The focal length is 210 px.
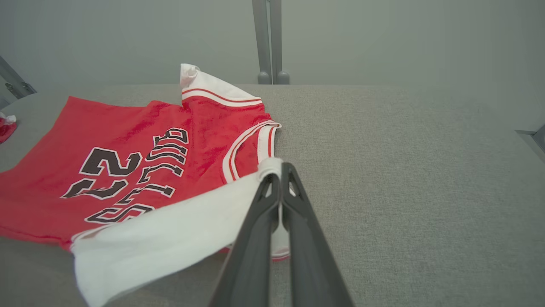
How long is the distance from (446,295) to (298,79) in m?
0.66

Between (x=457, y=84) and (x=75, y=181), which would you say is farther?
(x=457, y=84)

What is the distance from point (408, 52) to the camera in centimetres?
61.1

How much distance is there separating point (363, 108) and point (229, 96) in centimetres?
22.6

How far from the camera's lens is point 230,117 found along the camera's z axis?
329mm

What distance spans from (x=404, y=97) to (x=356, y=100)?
0.10 metres

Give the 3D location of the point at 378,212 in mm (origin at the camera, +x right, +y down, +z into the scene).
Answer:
(120, 67, 235)

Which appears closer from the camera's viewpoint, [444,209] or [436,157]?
[444,209]

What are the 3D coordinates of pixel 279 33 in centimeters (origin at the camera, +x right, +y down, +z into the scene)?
(2.1, -34.9, 61.2)

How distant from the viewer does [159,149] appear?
29.3cm

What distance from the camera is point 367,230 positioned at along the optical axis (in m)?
0.22

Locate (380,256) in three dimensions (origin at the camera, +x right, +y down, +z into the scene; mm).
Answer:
(108, 104, 208)

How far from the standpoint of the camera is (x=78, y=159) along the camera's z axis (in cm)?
28.7

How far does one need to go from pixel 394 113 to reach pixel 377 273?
0.26 m

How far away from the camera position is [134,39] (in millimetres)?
649

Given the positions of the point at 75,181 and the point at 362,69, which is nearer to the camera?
the point at 75,181

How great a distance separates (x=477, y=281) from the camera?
19.2cm

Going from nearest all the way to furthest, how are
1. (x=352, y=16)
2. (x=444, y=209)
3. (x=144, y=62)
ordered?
(x=444, y=209), (x=352, y=16), (x=144, y=62)

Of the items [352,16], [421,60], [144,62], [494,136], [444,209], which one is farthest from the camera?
[144,62]

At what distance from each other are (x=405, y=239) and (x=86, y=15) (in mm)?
948

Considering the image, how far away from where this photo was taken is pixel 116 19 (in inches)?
23.90

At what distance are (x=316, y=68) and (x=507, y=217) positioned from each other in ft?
1.92

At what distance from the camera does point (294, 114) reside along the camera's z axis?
1.143ft
